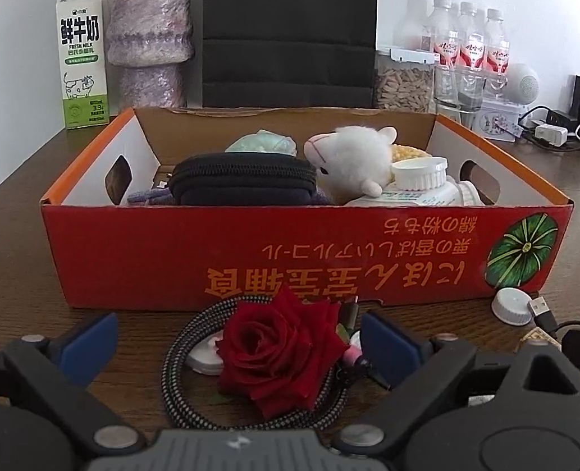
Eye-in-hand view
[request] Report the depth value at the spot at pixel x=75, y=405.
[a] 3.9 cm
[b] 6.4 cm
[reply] [b]
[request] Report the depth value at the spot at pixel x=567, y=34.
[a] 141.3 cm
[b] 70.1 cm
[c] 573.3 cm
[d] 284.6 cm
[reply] [b]
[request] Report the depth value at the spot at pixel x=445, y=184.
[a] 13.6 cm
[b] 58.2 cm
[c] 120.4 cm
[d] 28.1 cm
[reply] [d]
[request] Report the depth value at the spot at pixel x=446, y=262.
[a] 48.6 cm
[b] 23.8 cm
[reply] [b]
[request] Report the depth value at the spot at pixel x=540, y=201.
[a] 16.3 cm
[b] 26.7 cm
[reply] [b]
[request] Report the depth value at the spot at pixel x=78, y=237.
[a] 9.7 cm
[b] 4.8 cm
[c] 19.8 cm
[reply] [c]
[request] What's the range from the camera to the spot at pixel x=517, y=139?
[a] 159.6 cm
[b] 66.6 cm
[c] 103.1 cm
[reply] [b]
